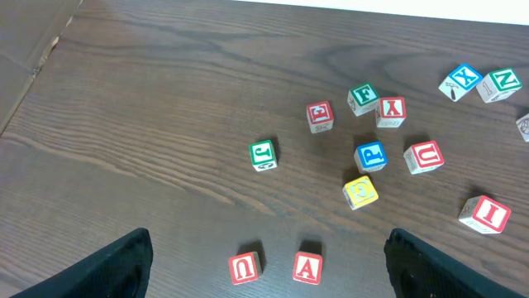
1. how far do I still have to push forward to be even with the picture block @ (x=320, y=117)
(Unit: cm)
27.0 cm
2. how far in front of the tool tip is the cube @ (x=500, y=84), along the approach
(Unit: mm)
266 mm
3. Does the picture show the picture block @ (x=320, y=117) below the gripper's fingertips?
no
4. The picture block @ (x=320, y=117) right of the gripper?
yes
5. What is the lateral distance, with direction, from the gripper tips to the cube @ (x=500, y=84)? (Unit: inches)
right 11.6 in
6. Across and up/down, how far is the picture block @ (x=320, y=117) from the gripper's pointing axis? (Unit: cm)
right 7.1 cm, then down 4.7 cm
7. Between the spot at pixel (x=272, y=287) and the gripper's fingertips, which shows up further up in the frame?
the gripper's fingertips
